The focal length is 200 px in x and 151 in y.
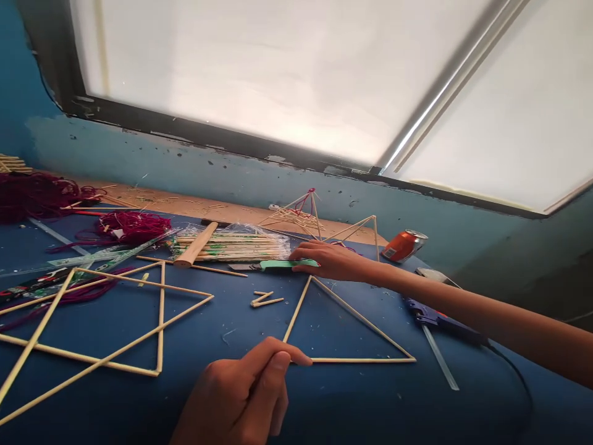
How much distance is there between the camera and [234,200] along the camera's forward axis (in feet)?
2.353

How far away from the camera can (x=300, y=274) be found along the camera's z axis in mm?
387

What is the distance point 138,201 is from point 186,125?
324 mm

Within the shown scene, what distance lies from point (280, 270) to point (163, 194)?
0.493m

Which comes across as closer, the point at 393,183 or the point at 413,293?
the point at 413,293

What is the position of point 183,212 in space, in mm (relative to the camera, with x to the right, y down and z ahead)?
(-313, -38, 504)

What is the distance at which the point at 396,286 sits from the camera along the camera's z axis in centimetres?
30.3

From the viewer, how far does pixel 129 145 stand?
52.2 centimetres

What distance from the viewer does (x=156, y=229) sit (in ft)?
1.053

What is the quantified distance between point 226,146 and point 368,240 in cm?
61.6

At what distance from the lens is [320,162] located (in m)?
0.699

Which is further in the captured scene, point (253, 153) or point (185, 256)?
point (253, 153)

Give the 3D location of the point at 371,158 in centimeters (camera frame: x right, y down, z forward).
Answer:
(25.5, -29.3, 73.1)

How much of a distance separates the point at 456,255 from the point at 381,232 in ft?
2.006

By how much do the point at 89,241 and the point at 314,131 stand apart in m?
0.680

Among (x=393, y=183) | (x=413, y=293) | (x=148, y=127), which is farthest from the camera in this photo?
(x=393, y=183)

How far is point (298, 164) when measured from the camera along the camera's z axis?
26.82 inches

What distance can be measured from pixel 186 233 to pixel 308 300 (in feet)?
0.942

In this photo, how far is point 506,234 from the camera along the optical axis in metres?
1.210

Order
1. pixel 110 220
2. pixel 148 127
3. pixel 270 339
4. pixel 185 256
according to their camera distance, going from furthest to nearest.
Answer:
pixel 148 127, pixel 110 220, pixel 185 256, pixel 270 339

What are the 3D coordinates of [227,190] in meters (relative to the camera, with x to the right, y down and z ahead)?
(-0.255, -0.153, 0.686)

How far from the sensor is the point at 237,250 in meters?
0.378

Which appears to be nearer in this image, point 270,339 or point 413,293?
point 270,339
